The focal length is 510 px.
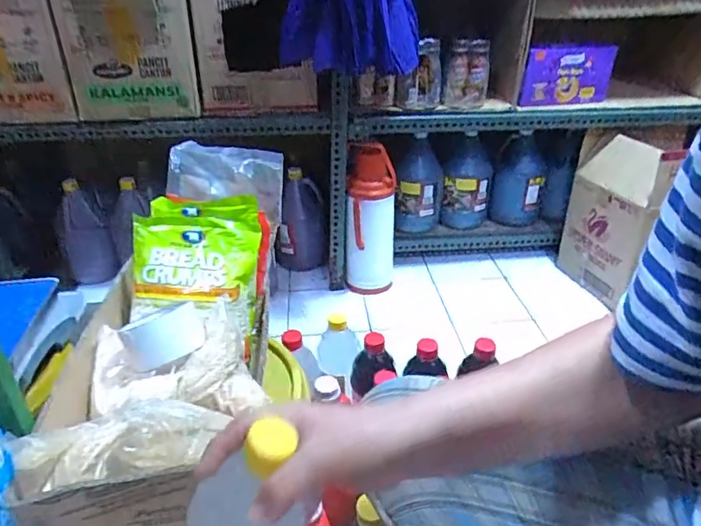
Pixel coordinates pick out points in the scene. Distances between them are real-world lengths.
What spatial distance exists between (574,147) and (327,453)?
1377mm

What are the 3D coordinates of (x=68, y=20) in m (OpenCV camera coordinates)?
(-0.552, -0.474, 0.987)

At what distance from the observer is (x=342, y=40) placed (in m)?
0.957

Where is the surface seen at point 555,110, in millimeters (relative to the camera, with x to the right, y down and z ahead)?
(495, -367, 1232)

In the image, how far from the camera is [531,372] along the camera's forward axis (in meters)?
0.350

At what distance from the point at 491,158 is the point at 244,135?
688mm

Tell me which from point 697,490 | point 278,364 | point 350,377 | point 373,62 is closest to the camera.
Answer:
point 697,490

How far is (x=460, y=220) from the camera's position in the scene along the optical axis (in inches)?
58.48

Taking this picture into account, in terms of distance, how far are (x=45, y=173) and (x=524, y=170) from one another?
1.279 meters

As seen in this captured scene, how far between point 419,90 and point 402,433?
3.216 ft

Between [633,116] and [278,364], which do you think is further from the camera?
[633,116]

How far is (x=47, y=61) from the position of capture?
1.027 meters

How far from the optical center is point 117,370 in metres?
0.551

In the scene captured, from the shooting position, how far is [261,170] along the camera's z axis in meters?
0.654

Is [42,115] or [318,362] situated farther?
[42,115]

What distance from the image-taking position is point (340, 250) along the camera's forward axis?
133.5 centimetres

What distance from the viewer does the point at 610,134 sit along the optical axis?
1.276 meters

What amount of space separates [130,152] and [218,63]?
1.255 ft

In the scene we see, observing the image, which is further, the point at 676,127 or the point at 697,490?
the point at 676,127

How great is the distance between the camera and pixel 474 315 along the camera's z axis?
60.98 inches

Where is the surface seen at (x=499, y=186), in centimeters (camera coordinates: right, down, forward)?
(42.7, -22.1, 146.5)

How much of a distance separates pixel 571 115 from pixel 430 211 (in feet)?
1.383

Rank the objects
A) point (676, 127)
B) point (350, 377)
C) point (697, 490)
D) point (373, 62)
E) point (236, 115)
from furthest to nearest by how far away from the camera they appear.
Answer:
point (676, 127) → point (236, 115) → point (373, 62) → point (350, 377) → point (697, 490)
